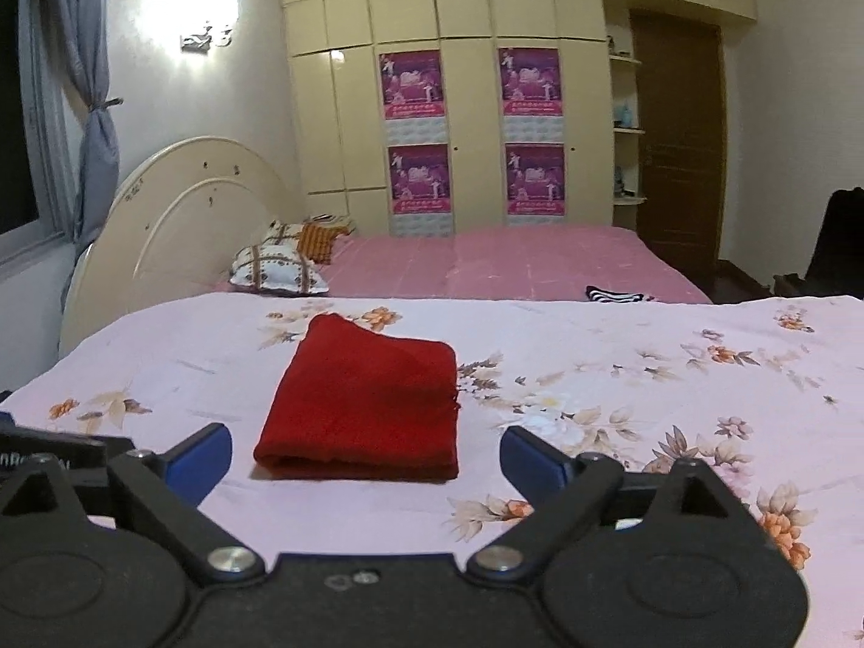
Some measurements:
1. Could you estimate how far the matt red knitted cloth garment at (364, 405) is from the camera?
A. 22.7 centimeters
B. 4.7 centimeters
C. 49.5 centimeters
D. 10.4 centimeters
C
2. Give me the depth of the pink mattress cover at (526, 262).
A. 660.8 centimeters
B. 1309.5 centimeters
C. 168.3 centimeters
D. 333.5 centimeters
C
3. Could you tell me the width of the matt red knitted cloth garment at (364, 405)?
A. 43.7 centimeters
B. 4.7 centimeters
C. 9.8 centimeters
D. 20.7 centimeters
D
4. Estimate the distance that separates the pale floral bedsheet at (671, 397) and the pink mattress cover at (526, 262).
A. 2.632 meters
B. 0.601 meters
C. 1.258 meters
C
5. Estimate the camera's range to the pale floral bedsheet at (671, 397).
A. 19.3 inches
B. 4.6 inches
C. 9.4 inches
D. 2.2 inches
A
